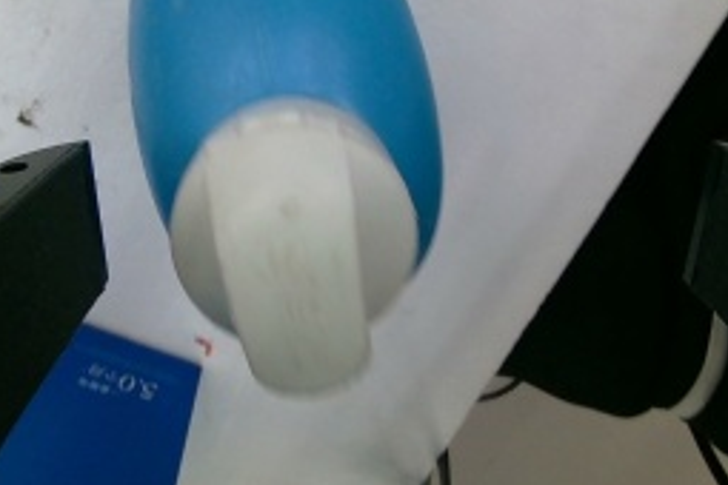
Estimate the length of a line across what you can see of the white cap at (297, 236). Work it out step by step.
Actual size ≈ 3.1 cm
Endpoints: (212, 135), (370, 323)
Size in pixels = √((370 − 212)² + (323 − 135)²) = 246 px
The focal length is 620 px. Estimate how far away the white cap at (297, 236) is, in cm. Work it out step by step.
Depth = focal length × actual size ÷ size in pixels = 620 × 3.1 ÷ 246 = 7.8 cm
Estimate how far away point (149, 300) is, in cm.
29.8
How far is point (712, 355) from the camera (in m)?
0.425
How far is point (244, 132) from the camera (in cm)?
7.9
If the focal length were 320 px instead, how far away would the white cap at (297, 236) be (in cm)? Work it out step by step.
Depth = focal length × actual size ÷ size in pixels = 320 × 3.1 ÷ 246 = 4.0 cm
